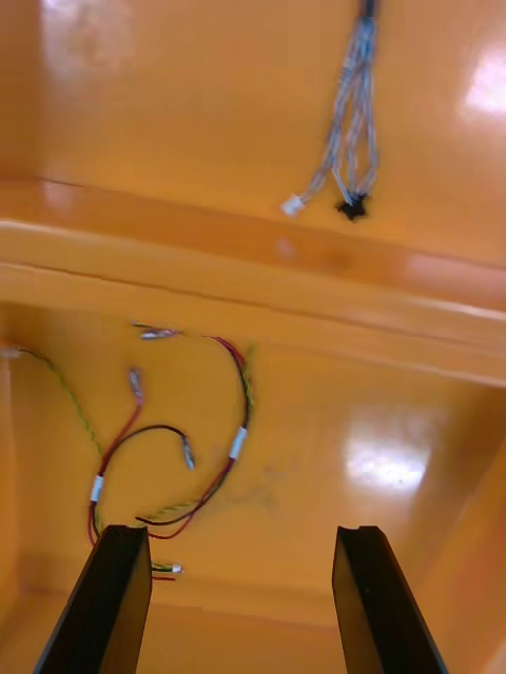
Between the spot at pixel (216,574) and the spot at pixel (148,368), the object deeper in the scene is the spot at pixel (216,574).
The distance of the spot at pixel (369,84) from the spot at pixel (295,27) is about four centimetres.
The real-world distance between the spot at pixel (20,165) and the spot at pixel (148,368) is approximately twelve centimetres.
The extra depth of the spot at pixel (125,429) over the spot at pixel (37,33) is eight centimetres.
